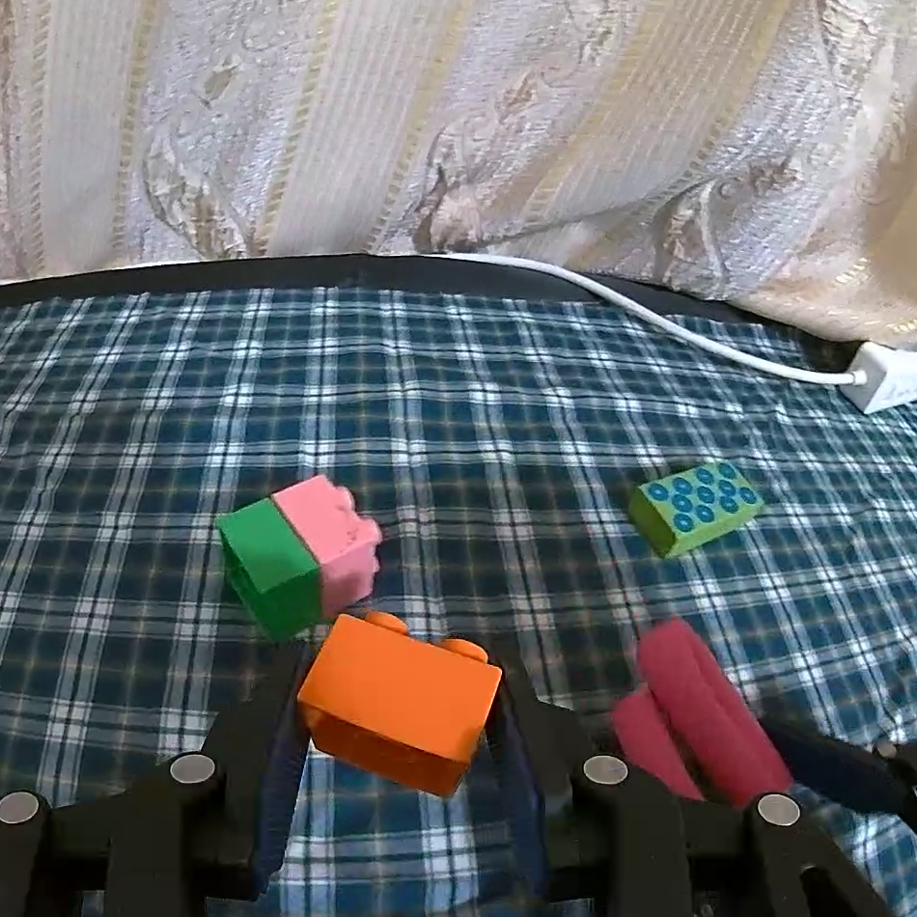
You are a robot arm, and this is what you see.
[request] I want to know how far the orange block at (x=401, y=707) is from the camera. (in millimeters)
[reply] 97 millimeters
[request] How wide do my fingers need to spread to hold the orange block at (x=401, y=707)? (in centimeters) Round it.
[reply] 3 centimeters
